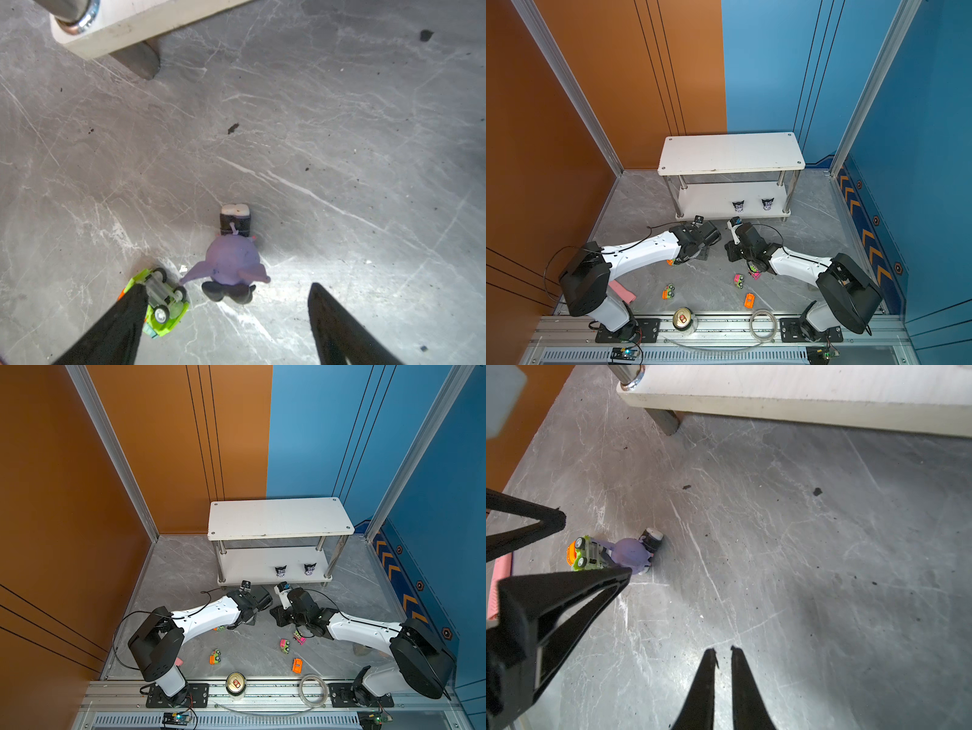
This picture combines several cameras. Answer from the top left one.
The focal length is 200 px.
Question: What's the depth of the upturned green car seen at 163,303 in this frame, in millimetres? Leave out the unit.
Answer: 147

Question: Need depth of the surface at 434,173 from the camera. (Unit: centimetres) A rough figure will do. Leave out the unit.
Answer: 14

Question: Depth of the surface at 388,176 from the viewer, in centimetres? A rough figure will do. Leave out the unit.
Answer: 14

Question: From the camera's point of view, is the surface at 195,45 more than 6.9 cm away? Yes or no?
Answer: Yes.

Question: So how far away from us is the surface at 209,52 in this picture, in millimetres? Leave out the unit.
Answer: 159

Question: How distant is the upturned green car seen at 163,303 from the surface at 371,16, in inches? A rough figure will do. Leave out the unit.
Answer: 9

